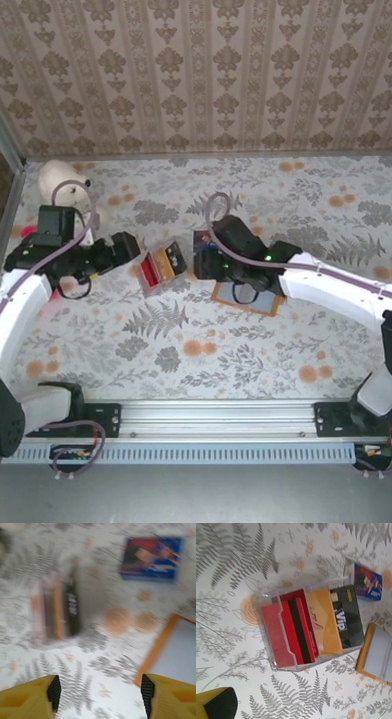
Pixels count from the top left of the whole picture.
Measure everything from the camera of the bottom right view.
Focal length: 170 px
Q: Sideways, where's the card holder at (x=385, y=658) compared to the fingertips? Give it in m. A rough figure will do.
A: Right by 0.14 m
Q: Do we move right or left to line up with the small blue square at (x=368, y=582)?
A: Right
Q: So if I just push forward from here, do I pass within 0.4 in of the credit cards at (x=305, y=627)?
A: No
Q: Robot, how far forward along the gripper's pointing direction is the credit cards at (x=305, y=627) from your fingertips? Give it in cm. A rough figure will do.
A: 13 cm
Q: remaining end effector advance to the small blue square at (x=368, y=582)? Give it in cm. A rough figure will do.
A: 25 cm
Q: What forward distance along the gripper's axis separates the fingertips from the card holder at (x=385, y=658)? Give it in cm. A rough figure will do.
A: 23 cm
